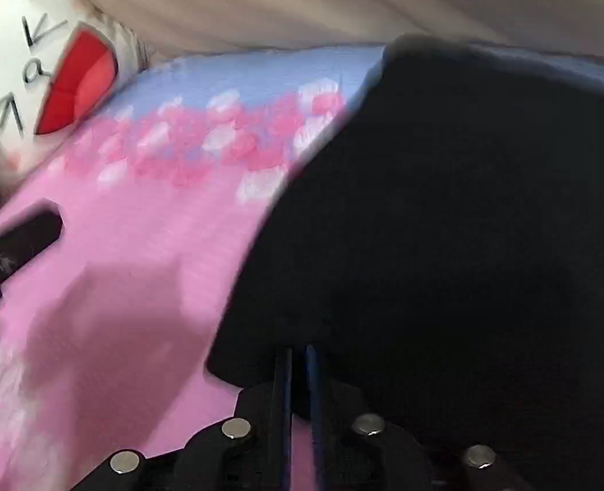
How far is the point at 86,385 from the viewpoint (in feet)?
0.611

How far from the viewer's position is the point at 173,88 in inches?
18.36

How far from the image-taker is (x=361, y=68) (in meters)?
0.309

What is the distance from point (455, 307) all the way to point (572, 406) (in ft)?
0.209

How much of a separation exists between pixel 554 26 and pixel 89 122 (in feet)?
2.110

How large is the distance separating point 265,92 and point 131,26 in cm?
27.2

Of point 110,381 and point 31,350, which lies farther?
point 31,350

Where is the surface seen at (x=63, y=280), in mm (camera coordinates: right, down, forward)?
(-216, 28, 269)

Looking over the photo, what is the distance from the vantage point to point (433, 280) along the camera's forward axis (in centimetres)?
13.7

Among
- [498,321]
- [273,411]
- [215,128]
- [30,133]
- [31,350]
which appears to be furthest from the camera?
[30,133]

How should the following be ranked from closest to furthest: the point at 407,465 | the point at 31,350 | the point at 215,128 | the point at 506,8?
the point at 407,465 → the point at 506,8 → the point at 31,350 → the point at 215,128

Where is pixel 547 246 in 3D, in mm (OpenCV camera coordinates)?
(109, -1, 130)

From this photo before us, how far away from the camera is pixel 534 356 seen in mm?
108

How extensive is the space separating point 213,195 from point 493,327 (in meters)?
0.210

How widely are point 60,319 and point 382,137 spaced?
0.273 metres

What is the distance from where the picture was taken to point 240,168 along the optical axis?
271 mm

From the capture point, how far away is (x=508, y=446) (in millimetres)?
94

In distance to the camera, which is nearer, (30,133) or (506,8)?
(506,8)

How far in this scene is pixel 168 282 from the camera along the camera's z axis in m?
0.219

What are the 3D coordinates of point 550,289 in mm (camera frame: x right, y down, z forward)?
(103, 16, 120)

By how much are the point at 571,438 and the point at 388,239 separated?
4.47 inches

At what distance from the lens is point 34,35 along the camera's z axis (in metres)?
0.371

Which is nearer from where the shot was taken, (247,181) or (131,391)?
(131,391)
